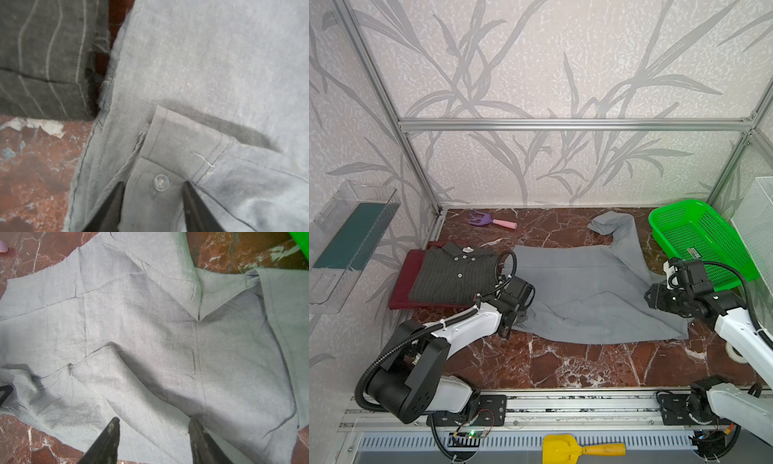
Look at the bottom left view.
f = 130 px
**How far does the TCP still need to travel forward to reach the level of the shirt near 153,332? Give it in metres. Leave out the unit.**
0.125

